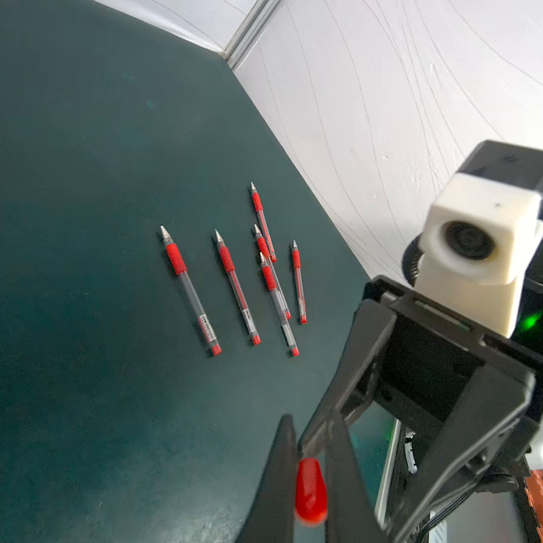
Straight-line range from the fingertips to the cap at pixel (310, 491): 0.016 m.
